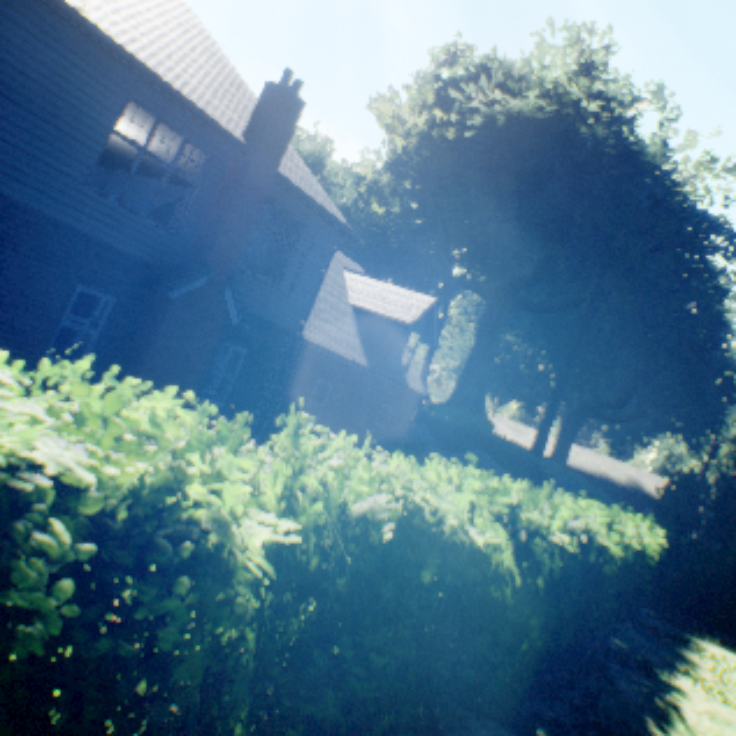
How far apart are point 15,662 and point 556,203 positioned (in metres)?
47.8

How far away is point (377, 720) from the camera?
20.8ft

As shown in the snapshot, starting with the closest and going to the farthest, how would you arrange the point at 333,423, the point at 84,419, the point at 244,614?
the point at 84,419 < the point at 244,614 < the point at 333,423

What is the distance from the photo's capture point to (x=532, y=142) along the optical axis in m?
45.5

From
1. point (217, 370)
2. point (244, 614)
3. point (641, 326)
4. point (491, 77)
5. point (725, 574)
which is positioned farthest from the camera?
point (641, 326)

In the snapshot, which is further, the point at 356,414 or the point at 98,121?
the point at 356,414

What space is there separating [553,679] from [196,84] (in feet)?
43.7

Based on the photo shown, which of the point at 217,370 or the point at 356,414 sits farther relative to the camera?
the point at 356,414

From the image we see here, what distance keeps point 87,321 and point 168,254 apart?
225 cm

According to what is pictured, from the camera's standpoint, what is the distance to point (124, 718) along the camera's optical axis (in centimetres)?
423

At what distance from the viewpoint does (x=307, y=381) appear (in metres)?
23.1

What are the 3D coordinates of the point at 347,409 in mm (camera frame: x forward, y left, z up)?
(25853, 688, -1194)

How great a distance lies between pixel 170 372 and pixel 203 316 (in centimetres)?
143

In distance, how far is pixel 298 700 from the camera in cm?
522

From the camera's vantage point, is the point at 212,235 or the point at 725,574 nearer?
the point at 212,235

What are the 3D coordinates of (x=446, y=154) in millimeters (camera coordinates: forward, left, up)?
(50179, -5592, 15103)

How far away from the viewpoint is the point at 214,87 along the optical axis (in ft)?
56.6

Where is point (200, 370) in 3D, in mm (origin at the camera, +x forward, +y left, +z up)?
(17766, 3920, 78)

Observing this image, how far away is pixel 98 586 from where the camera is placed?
3.25 m

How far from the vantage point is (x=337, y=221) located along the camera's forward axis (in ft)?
68.3

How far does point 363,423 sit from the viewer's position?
2722 cm

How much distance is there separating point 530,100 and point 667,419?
134 ft

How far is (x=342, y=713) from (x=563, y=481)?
120ft
